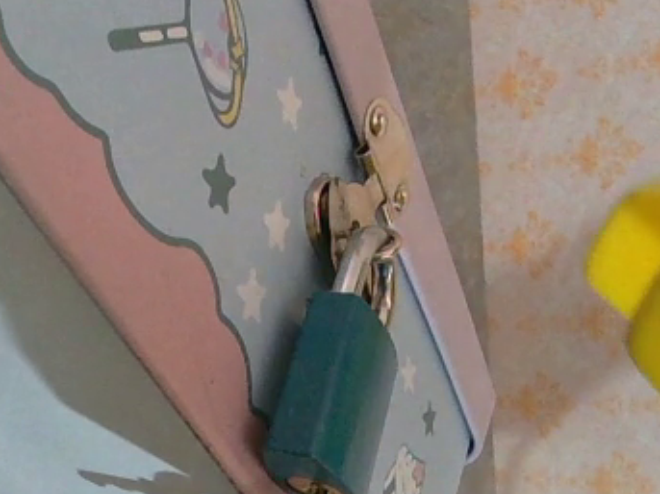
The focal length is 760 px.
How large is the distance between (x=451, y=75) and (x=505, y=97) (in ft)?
0.37

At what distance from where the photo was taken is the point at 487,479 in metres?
0.65

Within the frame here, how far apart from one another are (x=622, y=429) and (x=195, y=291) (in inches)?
25.60

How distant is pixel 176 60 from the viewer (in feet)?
0.29

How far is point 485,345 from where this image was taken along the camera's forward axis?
70.4cm

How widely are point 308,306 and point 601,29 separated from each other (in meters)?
0.64

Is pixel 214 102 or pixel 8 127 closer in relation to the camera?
pixel 8 127

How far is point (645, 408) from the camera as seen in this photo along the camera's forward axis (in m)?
0.65

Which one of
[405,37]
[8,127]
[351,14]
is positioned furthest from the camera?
[405,37]

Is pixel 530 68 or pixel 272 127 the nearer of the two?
pixel 272 127

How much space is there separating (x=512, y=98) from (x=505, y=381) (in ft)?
0.83

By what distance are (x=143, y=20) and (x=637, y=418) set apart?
2.165ft

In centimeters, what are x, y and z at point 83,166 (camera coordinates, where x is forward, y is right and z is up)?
(7.4, -2.4, 0.8)

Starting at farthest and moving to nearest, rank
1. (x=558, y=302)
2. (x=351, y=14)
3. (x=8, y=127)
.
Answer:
(x=558, y=302) > (x=351, y=14) > (x=8, y=127)

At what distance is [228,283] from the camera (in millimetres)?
93

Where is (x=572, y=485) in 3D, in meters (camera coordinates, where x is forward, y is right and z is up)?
(0.677, 0.216, -0.213)

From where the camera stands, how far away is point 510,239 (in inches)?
27.70

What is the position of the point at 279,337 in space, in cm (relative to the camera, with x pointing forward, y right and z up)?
(10.2, -0.7, -1.2)

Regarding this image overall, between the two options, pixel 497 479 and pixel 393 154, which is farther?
pixel 497 479

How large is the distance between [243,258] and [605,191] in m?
0.63

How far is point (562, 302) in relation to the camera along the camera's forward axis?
2.242 feet

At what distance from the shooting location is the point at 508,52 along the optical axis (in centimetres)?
70.7

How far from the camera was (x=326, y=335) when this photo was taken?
3.89 inches
